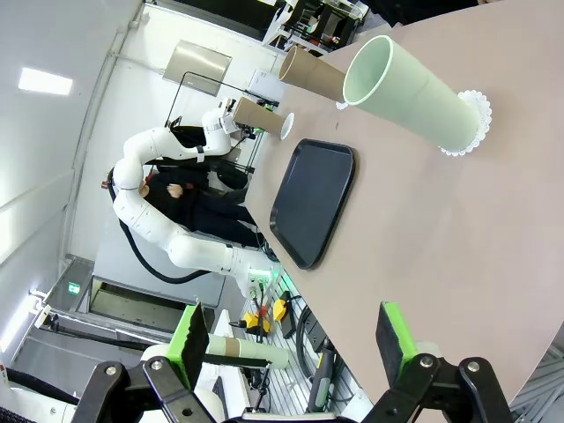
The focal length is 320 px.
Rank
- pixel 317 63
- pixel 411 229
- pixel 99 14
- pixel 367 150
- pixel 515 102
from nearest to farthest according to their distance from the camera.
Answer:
1. pixel 515 102
2. pixel 411 229
3. pixel 367 150
4. pixel 317 63
5. pixel 99 14

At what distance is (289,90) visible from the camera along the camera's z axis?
44.67 inches

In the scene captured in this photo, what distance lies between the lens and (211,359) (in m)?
0.787

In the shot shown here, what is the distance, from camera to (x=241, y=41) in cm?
396.0

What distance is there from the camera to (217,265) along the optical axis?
110.4 cm

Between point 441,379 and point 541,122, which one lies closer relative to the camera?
point 441,379

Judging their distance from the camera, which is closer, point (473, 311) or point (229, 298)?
point (473, 311)

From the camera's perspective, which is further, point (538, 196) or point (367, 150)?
point (367, 150)

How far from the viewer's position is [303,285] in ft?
2.108

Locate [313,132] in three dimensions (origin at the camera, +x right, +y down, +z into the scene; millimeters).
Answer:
(79, -227, 812)

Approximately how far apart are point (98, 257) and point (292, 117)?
165.71 inches

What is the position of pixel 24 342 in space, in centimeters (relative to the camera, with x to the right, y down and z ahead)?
(-273.7, 129.7, 239.8)

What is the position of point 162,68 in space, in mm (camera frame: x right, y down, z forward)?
(-1622, -2046, 3782)

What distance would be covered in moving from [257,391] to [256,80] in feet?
12.866

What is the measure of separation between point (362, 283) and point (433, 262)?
138 millimetres

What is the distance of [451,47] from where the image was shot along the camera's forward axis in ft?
1.296

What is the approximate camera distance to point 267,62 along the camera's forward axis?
411.5cm

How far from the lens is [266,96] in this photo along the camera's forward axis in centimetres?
412.2

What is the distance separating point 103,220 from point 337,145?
4.386m

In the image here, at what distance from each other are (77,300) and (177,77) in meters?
3.394

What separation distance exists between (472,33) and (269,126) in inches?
30.58

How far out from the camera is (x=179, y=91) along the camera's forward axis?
3.916m

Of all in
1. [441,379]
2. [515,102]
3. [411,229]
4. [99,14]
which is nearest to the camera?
[441,379]
